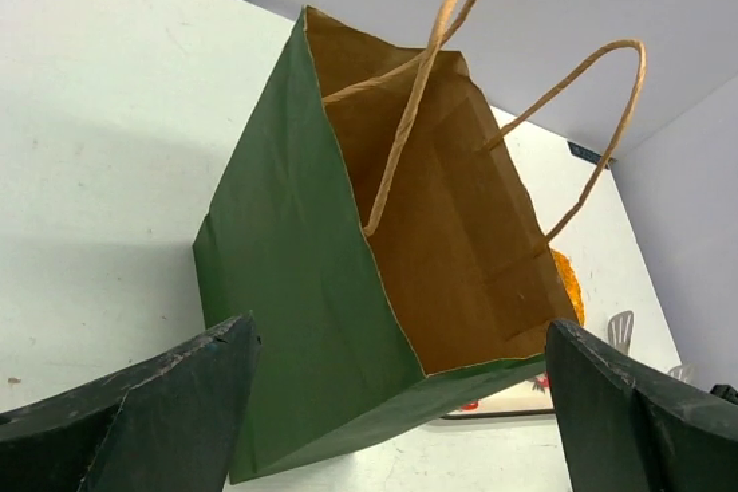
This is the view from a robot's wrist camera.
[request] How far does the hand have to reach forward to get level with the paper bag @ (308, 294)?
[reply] 8.3 centimeters
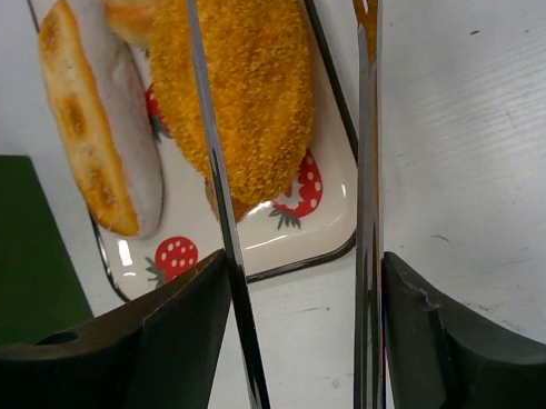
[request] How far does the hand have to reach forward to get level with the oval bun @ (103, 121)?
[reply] 18.1 centimeters
